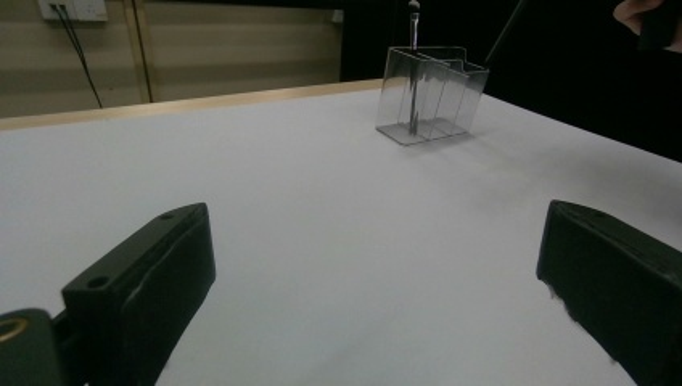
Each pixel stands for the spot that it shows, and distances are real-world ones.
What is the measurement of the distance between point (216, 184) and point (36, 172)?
0.469ft

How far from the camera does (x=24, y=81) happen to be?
1120 mm

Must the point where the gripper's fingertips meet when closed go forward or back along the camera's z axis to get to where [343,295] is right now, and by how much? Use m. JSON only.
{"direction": "forward", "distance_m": 0.106}

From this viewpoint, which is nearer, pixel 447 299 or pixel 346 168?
pixel 447 299

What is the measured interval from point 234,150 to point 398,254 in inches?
8.03

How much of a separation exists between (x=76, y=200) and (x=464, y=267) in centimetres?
29.5

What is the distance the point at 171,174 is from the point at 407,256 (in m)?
0.215

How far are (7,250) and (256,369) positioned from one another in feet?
0.585

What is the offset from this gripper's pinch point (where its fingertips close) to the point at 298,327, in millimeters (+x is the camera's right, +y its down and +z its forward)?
(-34, 68, 83)

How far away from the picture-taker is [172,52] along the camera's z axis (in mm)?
1380

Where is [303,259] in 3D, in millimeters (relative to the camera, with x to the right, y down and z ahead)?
(-26, 46, 240)

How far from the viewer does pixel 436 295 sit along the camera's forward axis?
0.751 ft

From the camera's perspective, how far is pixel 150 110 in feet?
1.544

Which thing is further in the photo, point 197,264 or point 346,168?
point 346,168

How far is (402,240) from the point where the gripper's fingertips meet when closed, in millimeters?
165

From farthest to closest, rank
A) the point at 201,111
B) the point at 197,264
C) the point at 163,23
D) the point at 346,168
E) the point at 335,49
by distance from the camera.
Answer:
the point at 335,49
the point at 163,23
the point at 201,111
the point at 346,168
the point at 197,264

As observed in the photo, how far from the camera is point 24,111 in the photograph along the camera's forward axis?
115.7 centimetres

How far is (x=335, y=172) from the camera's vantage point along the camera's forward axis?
0.345 m

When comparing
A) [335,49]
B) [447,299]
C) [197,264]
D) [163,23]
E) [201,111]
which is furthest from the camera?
[335,49]

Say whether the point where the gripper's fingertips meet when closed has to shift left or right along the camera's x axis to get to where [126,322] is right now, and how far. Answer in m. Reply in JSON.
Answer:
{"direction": "left", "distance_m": 0.045}

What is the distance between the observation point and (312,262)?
0.240 metres

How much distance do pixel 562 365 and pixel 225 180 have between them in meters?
0.277

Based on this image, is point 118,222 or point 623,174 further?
point 623,174

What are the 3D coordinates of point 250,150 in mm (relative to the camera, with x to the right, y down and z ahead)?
(-95, -45, 363)

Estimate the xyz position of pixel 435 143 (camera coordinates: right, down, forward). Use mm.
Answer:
(116, -62, 435)

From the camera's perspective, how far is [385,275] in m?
0.238

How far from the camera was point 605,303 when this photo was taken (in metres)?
0.071
